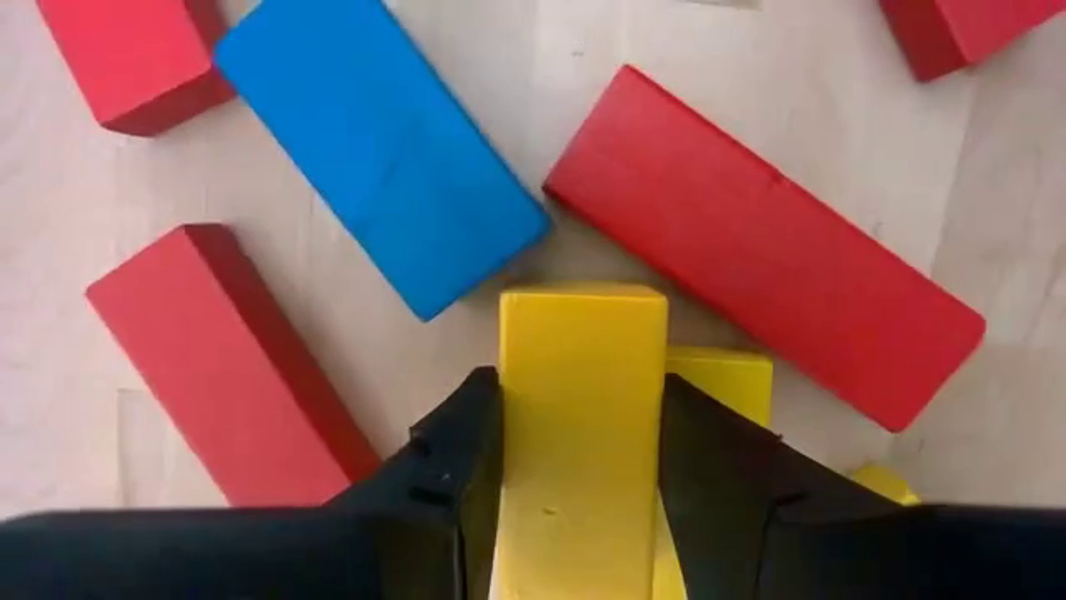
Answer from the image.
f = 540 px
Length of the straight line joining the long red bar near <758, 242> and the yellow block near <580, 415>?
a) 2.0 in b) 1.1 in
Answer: a
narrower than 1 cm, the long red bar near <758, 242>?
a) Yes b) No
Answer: b
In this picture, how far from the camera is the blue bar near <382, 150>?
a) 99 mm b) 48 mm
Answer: a
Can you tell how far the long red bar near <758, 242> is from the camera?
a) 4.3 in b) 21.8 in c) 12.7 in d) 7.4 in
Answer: a
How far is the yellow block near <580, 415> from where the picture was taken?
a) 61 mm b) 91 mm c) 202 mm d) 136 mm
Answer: b
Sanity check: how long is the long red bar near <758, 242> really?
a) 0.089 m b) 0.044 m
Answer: a
